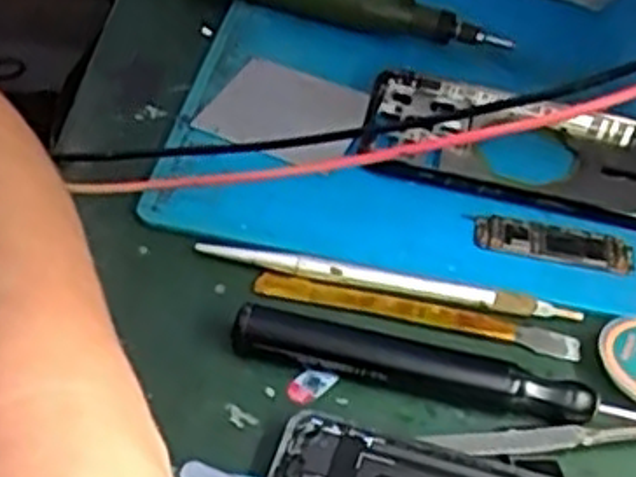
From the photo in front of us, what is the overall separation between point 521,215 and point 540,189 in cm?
2.2

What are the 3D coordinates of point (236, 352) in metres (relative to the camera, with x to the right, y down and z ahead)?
(-0.028, 0.040, 0.338)

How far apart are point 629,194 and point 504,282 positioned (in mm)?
94

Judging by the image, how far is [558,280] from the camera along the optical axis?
383mm

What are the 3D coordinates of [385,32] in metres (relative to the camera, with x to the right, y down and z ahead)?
(0.034, -0.104, 0.506)

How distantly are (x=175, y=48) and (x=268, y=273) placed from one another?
0.566ft

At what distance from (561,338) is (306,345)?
0.10m

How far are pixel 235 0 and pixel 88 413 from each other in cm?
35.7

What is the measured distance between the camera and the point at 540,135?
46.0 cm

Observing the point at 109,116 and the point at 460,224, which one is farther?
the point at 109,116

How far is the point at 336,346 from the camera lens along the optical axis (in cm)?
33.1

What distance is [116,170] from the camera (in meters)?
0.39

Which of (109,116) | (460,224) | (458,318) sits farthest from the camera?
(109,116)

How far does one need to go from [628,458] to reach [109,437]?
7.83 inches

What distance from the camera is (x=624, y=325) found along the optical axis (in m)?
0.35

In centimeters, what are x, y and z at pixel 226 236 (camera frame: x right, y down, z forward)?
(-3.6, -0.1, 37.8)

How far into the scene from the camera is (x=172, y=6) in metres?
0.51

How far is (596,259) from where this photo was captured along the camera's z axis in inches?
15.45

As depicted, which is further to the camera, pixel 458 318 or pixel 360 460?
pixel 458 318

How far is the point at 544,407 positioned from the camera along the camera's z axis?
0.33 meters

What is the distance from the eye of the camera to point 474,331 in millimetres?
360

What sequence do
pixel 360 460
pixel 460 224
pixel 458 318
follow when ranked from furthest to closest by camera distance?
1. pixel 460 224
2. pixel 458 318
3. pixel 360 460

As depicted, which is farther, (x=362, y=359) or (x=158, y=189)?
(x=158, y=189)
